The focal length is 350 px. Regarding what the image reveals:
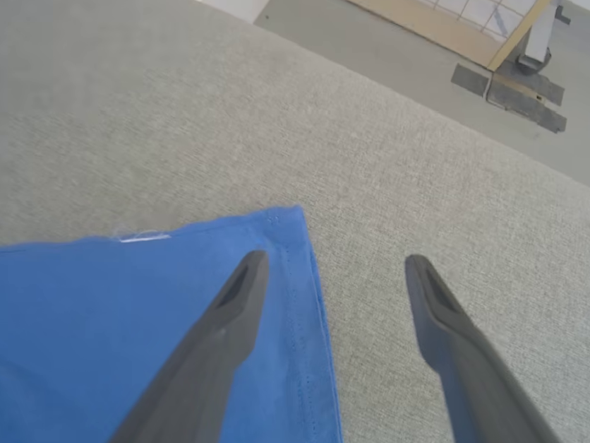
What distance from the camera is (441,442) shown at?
0.173m

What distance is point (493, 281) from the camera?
0.670ft

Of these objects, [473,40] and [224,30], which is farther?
[473,40]

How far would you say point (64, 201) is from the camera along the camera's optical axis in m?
0.203

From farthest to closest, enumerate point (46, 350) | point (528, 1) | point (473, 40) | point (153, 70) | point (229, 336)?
point (473, 40) → point (528, 1) → point (153, 70) → point (46, 350) → point (229, 336)

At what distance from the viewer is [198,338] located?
0.073 m

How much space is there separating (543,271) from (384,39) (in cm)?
63.7

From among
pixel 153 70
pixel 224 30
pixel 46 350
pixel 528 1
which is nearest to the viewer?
pixel 46 350

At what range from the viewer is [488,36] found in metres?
0.627

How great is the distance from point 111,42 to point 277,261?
190 mm

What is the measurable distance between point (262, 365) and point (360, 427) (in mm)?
60

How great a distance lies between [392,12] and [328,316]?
70.5 centimetres

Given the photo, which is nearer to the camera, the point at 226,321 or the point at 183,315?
the point at 226,321

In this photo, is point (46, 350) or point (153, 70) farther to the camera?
point (153, 70)

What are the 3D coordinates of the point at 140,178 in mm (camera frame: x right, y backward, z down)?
(-90, -210, -25)

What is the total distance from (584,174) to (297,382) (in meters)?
0.747

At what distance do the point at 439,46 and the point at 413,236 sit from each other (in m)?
0.657

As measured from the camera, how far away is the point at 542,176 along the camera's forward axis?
0.785 ft

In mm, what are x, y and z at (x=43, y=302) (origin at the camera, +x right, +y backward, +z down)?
(-128, -184, 42)

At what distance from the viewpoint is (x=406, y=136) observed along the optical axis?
24.2 cm

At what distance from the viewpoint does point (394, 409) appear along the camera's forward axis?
17.7 cm

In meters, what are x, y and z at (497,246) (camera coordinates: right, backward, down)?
(0.130, -0.213, 0.016)

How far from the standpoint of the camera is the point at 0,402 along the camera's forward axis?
171 millimetres
